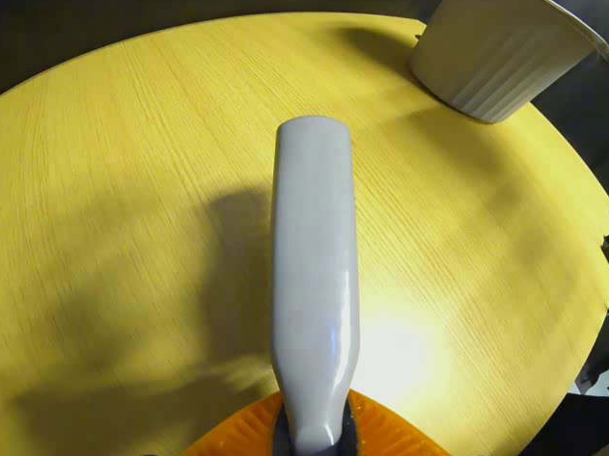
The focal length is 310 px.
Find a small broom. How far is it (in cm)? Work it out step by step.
Pixel: (315, 258)
Edge pixels: (273, 355), (358, 355)
Size in the image = 358 - 273 = 85 px
True size ≈ 3.1 cm
Distance from the camera = focal length × true size / size in the image = 310 × 3.1 / 85 = 11.3 cm
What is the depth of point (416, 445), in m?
0.080
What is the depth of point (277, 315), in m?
0.108
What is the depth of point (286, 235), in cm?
11.6
